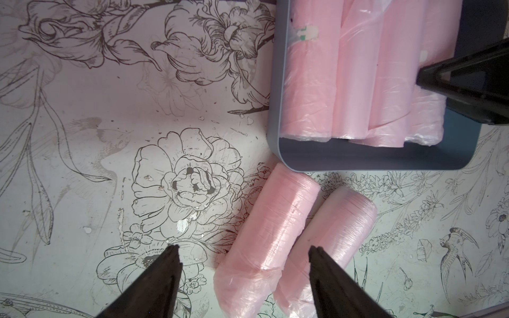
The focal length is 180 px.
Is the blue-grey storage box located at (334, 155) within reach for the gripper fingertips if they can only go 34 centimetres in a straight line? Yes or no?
Yes.
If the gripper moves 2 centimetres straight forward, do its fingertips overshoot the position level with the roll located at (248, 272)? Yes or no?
No.
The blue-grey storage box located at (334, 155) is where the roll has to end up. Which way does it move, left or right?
right
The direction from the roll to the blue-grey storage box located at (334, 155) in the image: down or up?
up
